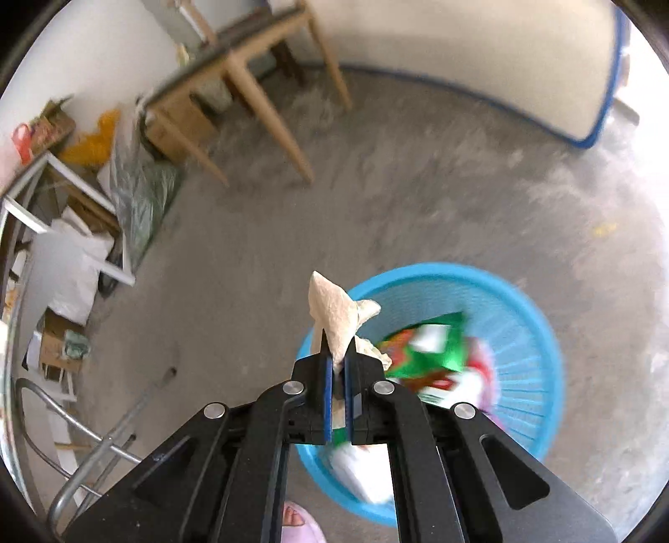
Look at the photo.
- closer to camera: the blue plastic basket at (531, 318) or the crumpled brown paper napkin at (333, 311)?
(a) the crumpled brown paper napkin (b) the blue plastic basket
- a
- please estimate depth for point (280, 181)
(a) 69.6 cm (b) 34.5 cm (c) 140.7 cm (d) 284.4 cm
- a
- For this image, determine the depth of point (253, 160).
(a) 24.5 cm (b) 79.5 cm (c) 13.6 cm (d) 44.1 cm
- b
